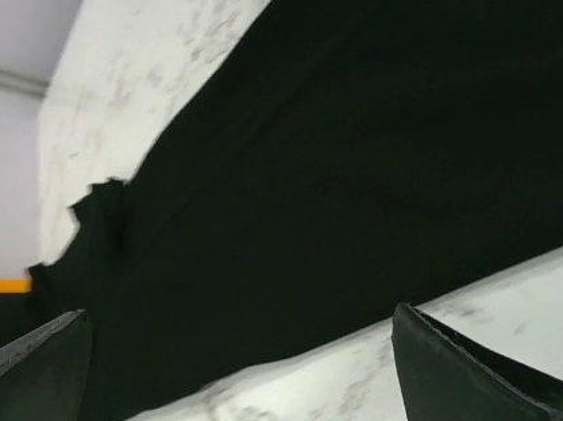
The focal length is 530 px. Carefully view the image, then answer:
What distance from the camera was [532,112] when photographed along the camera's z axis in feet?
0.67

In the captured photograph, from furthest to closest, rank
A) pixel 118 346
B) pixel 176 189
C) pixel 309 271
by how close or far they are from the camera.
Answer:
pixel 118 346 → pixel 176 189 → pixel 309 271

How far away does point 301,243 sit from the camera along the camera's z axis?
11.63 inches

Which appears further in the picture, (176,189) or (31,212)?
(31,212)

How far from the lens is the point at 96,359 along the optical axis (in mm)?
485

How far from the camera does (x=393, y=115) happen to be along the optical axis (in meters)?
0.26

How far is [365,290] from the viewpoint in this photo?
0.835ft

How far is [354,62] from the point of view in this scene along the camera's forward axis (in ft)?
0.93

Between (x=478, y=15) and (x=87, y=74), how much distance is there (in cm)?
58.5

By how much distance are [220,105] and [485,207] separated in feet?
0.71

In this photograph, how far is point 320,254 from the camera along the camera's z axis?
0.28m

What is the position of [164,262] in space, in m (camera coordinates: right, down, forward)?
(-0.093, 0.041, 0.413)

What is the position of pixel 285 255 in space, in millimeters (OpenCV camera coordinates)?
(2, 26, 304)

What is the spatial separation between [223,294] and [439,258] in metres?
0.16

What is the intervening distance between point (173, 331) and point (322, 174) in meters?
0.18

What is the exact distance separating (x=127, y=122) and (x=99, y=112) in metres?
0.10

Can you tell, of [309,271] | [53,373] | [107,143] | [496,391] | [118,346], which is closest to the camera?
[496,391]

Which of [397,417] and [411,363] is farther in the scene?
[397,417]

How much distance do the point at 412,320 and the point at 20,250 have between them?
75.1 centimetres

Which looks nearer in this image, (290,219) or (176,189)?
(290,219)

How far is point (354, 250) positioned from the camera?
0.867 feet

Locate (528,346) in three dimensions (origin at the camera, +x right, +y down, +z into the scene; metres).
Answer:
(0.089, 0.049, 0.192)

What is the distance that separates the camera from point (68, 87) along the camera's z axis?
2.519 ft
